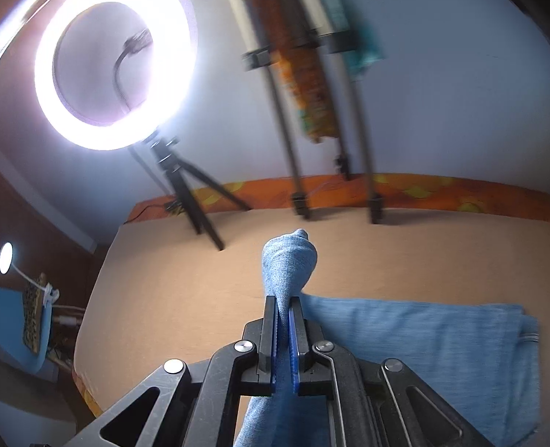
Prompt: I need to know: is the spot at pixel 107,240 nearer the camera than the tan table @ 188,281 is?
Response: no

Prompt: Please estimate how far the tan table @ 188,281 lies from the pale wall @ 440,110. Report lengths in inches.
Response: approx. 20.1 inches

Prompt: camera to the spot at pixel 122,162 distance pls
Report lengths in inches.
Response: approx. 19.7 inches

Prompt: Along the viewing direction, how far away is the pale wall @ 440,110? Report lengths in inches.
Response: approx. 9.3 inches

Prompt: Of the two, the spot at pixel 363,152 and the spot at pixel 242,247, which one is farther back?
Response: the spot at pixel 242,247

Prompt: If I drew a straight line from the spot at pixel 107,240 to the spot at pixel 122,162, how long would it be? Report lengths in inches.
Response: approx. 41.9 inches

